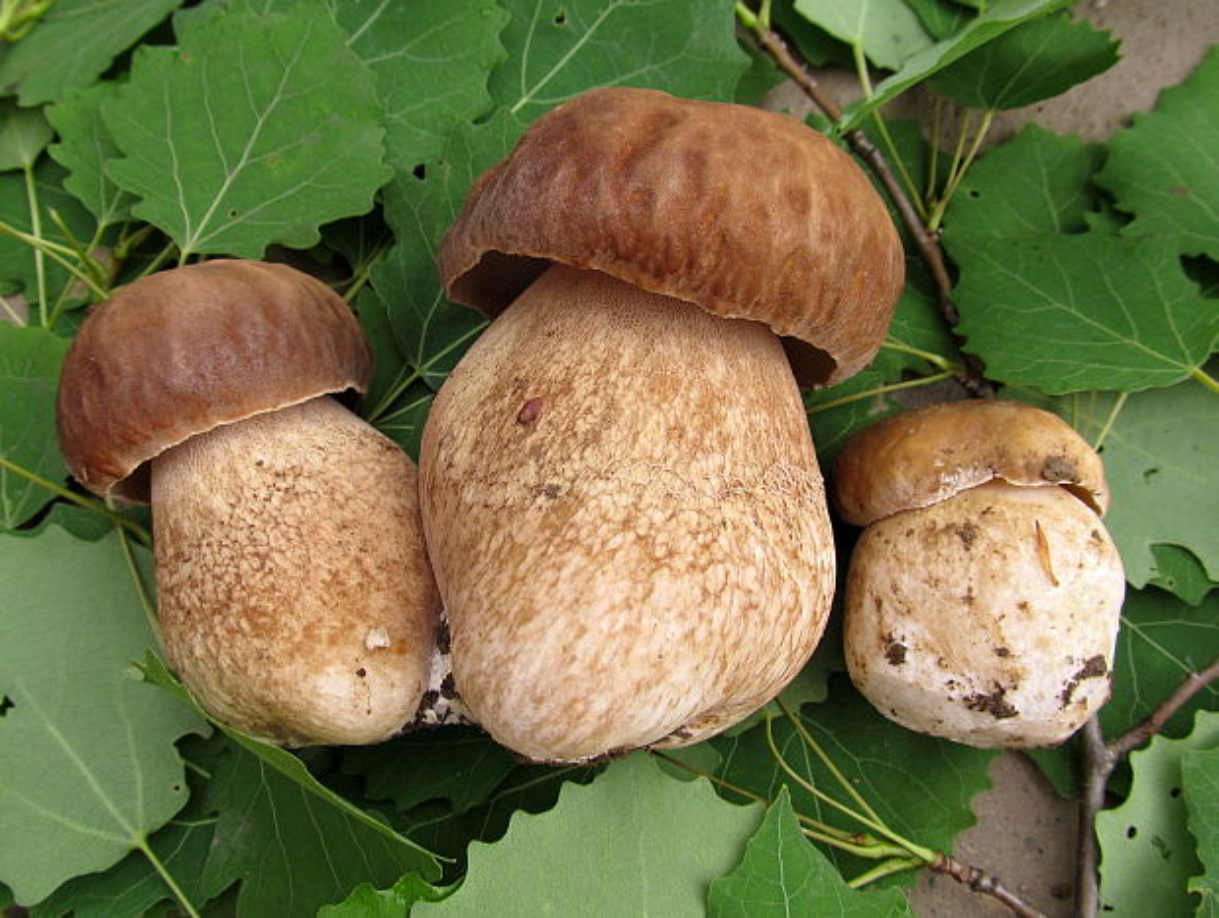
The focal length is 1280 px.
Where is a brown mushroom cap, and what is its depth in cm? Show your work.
Position in the image: (691, 219)
Edges: (478, 179), (903, 262)
Size in the image = sqrt((903 - 478)^2 + (262 - 179)^2) = 433 px
True size ≈ 7.7 cm
Depth = focal length * true size / size in the image = 1280 * 7.7 / 433 = 22.8 cm
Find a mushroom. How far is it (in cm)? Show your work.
Position in the image: (645, 419)
Edges: (580, 755), (704, 107)
Size in the image = sqrt((704 - 580)^2 + (755 - 107)^2) = 660 px
True size ≈ 12.1 cm
Depth = focal length * true size / size in the image = 1280 * 12.1 / 660 = 23.5 cm
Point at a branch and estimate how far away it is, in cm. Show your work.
Position in the image: (897, 199)
Edges: (759, 22), (991, 396)
Size in the image = sqrt((991 - 759)^2 + (396 - 22)^2) = 440 px
True size ≈ 11.1 cm
Depth = focal length * true size / size in the image = 1280 * 11.1 / 440 = 32.3 cm
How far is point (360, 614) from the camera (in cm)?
24.9
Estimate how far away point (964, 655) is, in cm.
26.4
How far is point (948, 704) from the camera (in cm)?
26.9
